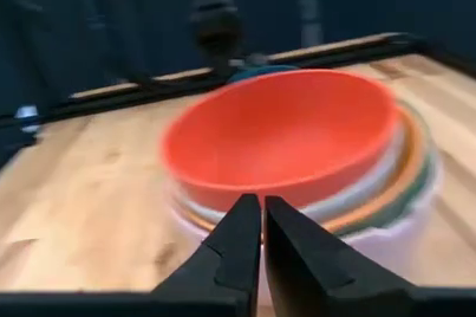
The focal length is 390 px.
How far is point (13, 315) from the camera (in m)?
0.034
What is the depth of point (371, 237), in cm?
19.2
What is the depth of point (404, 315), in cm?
3.9
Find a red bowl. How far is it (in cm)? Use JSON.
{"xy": [287, 135], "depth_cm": 30.9}
